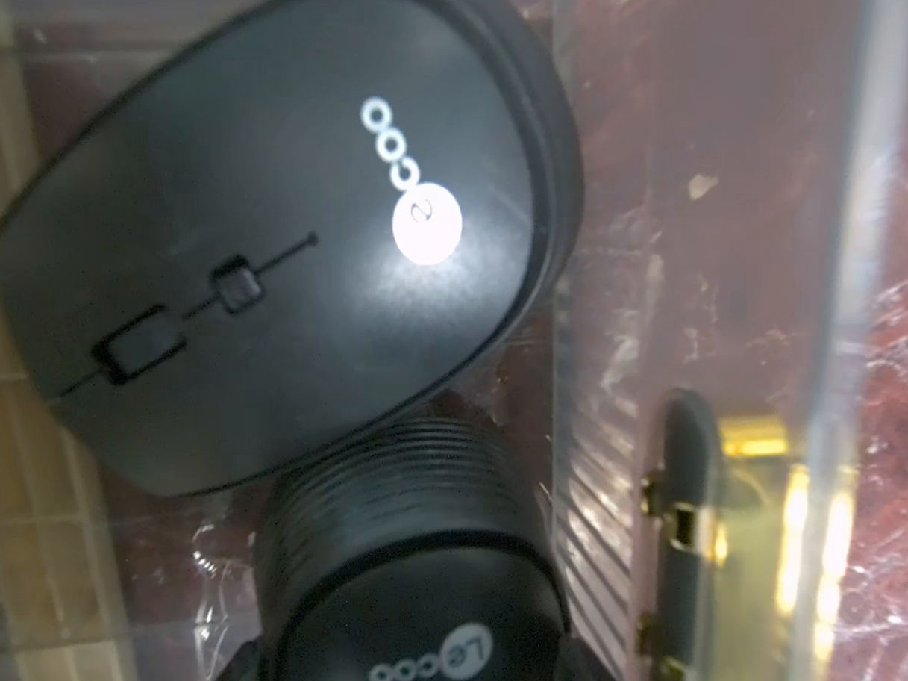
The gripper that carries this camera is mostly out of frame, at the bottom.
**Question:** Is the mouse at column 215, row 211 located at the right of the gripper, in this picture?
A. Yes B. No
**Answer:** B

